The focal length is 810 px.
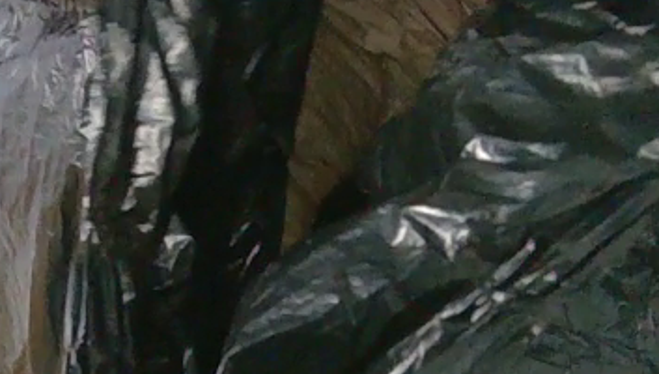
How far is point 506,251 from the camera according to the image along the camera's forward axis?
3.70 inches

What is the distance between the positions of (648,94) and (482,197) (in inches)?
0.84

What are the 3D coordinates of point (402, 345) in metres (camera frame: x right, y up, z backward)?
(0.008, -0.018, -0.092)

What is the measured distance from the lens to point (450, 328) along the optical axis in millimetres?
93

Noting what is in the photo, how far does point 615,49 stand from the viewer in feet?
0.32

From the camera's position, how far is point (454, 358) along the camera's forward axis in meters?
0.09

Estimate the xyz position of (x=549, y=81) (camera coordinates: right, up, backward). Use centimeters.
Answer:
(2.5, 1.2, -9.6)

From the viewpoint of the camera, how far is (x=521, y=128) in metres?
0.10

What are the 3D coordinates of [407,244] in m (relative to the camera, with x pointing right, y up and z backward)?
(0.009, -0.007, -0.093)

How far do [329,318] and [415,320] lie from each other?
10mm

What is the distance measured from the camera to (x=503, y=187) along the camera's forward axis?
0.10 meters

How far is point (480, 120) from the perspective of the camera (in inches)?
3.81

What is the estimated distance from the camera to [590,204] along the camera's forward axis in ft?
0.31

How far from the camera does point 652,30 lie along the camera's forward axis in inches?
3.78
